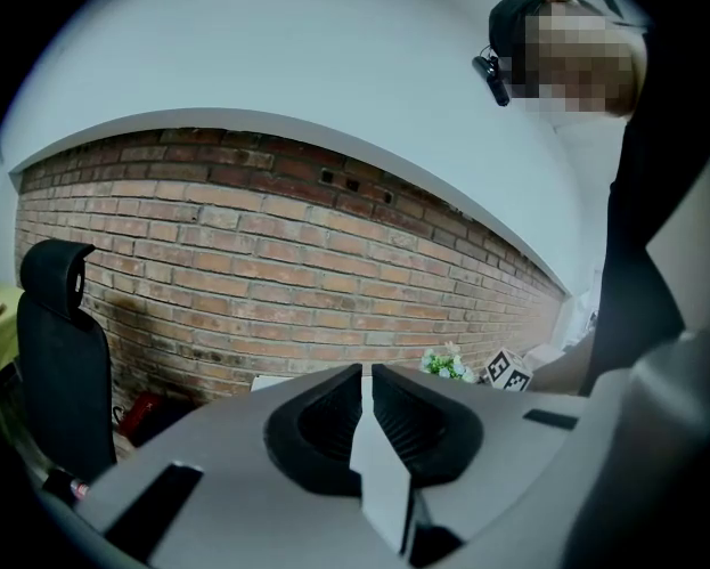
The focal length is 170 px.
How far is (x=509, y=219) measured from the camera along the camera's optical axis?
513 millimetres

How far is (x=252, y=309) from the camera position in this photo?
1.479 feet

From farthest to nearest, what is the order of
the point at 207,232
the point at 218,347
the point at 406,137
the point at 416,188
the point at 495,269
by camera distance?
the point at 495,269 > the point at 416,188 > the point at 218,347 > the point at 207,232 > the point at 406,137

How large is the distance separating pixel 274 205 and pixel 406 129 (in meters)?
0.40

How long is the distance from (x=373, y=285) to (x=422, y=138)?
0.45 metres

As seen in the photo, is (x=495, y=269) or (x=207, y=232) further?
(x=495, y=269)

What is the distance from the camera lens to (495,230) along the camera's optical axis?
606 mm

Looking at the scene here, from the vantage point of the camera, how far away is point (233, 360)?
1.501 feet

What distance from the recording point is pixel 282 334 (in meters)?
0.49

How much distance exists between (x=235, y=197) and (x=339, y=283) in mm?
379

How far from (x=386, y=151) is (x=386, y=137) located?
0.115 feet

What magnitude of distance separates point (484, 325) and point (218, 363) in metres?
1.21

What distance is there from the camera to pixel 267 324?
47.2 centimetres

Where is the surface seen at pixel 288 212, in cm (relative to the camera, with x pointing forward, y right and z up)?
(42.9, -18.0, 19.4)

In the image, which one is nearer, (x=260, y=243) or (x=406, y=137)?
(x=406, y=137)

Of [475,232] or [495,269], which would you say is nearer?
[475,232]

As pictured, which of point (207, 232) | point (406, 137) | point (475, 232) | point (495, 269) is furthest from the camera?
point (495, 269)

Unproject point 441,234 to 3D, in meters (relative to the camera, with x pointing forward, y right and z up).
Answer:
(0.588, 0.325, 0.189)

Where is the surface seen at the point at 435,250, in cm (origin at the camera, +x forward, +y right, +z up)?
(59.3, 30.0, 12.7)

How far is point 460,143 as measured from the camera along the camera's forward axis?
379 mm

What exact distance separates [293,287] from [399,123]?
20.36 inches

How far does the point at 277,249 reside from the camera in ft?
1.45

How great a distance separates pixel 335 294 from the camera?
0.52 meters
